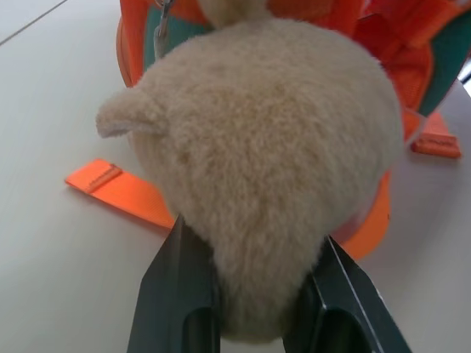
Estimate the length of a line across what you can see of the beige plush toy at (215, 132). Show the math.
Actual size ≈ 5.3 cm
Edges: (140, 79), (343, 223)
Size in pixels = √((343 - 140)² + (223 - 79)²) = 249 px
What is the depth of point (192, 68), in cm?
7.2
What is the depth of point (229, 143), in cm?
6.1
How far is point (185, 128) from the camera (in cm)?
6.4
